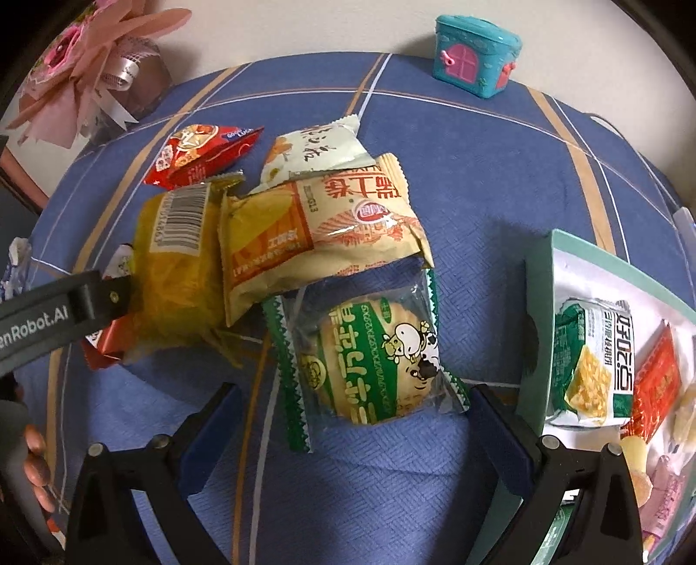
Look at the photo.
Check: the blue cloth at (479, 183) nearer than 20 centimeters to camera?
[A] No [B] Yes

B

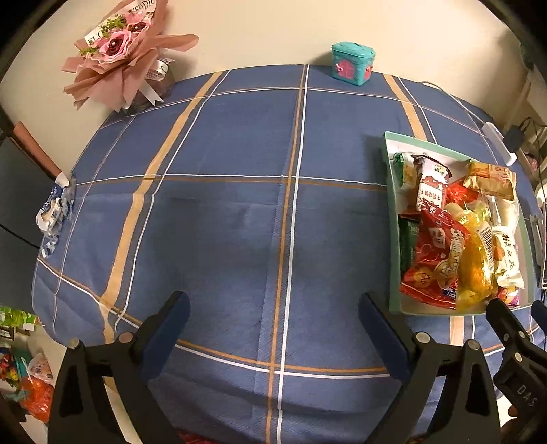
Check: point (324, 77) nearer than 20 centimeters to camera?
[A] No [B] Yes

A

